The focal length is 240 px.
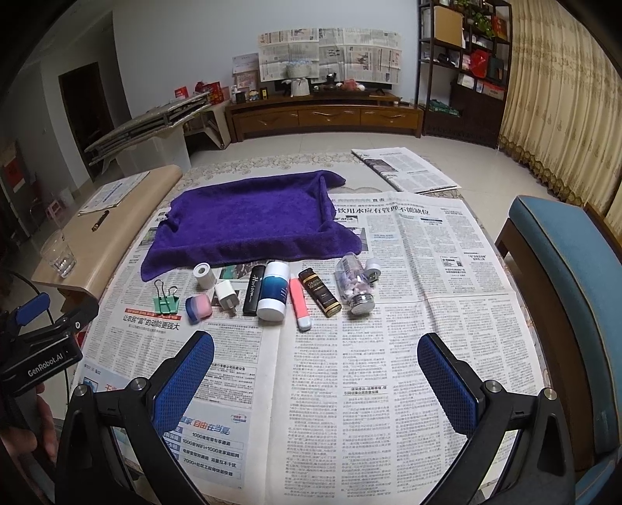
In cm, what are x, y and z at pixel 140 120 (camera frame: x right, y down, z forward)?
(-111.6, -92.3, 99.9)

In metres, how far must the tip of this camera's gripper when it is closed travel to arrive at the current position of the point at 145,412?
0.097

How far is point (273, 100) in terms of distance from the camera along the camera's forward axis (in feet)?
5.670

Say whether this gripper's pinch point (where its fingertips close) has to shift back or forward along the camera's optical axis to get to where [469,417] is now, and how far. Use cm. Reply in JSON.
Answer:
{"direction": "back", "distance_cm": 7.5}

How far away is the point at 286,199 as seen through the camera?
480 millimetres

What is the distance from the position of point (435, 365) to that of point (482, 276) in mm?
331

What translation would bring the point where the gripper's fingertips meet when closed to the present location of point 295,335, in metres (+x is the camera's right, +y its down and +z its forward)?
(-0.027, 0.050, 0.160)

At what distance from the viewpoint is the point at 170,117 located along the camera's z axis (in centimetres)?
102.8

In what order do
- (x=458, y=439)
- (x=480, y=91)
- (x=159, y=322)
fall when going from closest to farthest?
(x=458, y=439) → (x=159, y=322) → (x=480, y=91)

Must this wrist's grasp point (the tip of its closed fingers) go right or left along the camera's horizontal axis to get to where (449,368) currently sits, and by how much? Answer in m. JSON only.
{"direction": "right", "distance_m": 0.050}

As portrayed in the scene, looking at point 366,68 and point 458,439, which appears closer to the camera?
point 458,439

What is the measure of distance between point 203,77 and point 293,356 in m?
2.819

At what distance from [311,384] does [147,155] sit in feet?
5.734

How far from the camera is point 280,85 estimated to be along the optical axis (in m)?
1.722

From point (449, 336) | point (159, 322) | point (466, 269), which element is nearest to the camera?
point (449, 336)

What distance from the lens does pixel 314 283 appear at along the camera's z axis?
0.327 meters

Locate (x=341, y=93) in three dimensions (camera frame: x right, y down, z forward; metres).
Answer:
(0.224, -1.497, 1.679)

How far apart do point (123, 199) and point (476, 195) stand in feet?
5.934

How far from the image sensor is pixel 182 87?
1.722 m

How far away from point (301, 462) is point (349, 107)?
2283mm

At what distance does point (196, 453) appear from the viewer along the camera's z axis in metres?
0.185

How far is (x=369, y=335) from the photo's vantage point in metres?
0.282

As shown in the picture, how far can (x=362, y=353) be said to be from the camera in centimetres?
26.8

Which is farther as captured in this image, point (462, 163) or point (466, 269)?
point (462, 163)

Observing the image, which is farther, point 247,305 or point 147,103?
point 147,103

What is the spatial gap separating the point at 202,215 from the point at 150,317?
25.0 centimetres

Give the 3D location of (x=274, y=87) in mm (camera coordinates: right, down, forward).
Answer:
(-388, -1666, 1767)
